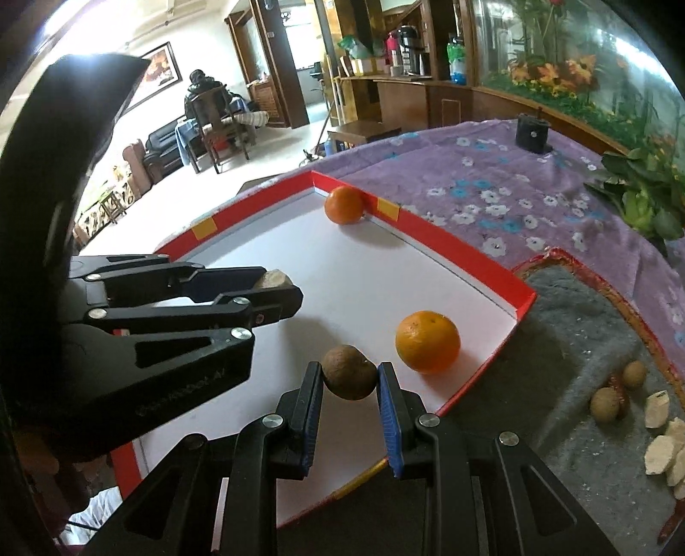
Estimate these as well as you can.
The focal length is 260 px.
Q: Set the gripper width for the small round brown fruit located at (350,375): how wide is it? (Unit: metres) Leave out the unit.
A: 0.026
